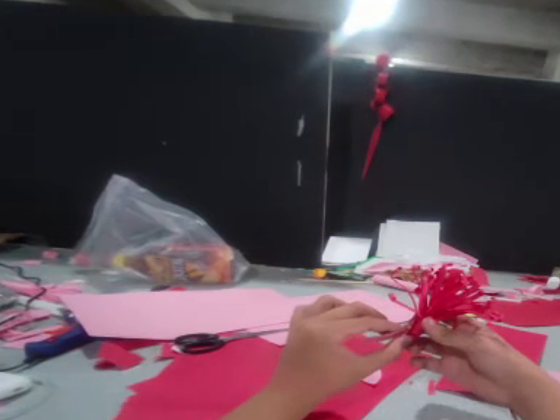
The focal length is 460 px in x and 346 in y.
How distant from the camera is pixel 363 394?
0.458m

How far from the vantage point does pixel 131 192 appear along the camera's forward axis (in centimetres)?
94.0

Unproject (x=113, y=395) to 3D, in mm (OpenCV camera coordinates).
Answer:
(-175, 253, 494)

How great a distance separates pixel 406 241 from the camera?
3.596 feet

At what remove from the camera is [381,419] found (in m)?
0.400

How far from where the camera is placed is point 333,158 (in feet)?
4.194

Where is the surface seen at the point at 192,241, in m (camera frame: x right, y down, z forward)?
(-0.155, 0.082, 0.938)

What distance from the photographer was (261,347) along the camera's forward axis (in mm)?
609

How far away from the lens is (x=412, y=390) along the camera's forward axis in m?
0.460

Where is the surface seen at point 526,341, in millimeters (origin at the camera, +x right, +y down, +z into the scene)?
(377, 259, 620)

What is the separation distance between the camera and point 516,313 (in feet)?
2.497

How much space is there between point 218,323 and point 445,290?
392 mm

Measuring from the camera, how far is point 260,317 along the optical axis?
715 mm
